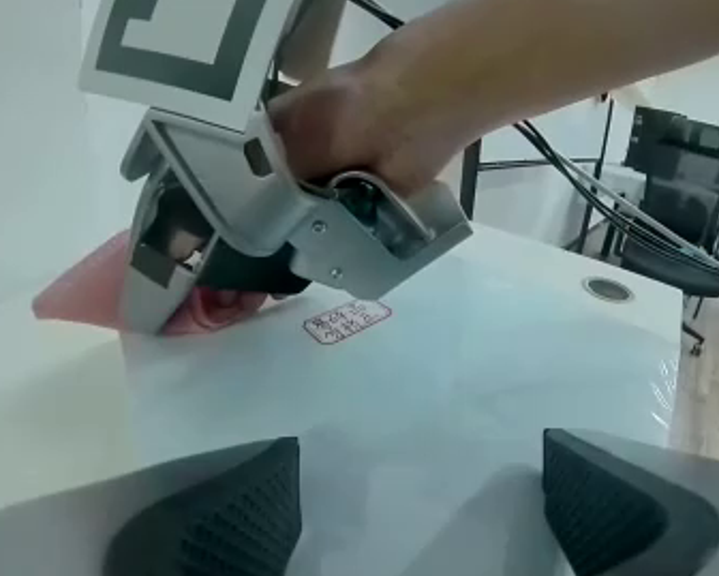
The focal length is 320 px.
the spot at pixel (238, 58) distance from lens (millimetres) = 96
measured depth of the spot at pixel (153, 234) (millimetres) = 139
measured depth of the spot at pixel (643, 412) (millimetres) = 146
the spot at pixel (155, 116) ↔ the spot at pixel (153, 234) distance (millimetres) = 55
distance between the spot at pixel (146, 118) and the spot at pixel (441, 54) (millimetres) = 116
